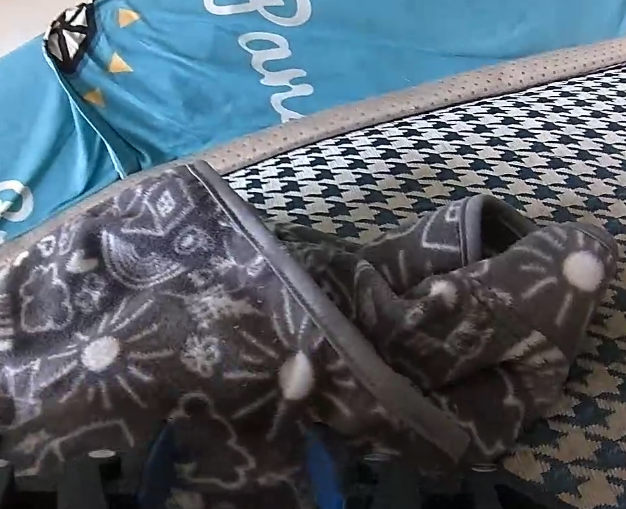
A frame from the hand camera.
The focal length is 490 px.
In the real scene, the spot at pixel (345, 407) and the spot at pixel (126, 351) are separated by 8.2 cm, point to point.
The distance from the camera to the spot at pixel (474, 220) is 19.6 cm.
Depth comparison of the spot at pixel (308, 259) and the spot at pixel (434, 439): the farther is the spot at pixel (308, 259).
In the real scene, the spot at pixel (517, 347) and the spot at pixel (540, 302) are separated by 1.9 cm, point to point.
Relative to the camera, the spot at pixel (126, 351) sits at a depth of 16.9 cm.
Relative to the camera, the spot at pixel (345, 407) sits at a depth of 14.4 cm.
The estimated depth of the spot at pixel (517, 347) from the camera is 15.8 cm.
